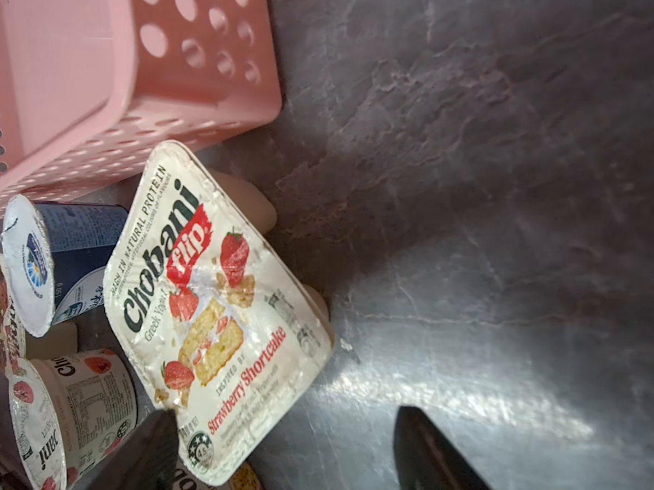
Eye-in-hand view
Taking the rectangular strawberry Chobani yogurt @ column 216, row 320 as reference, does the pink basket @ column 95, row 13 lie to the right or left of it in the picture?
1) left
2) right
1)
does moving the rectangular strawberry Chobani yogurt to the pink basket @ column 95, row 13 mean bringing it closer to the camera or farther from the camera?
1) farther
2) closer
1)
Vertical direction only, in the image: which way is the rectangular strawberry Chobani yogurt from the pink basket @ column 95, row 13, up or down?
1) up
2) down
2)
